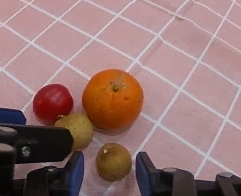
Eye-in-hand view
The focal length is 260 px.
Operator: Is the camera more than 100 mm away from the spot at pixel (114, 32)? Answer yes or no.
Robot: Yes
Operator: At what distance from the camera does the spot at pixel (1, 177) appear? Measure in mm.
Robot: About 74 mm
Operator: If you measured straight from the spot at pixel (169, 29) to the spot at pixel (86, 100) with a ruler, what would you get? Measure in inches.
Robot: About 4.8 in
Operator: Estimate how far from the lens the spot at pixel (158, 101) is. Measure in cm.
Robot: About 20.9 cm
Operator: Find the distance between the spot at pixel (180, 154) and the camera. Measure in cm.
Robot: About 18.9 cm
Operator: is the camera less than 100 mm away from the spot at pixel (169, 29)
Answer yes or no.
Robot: No
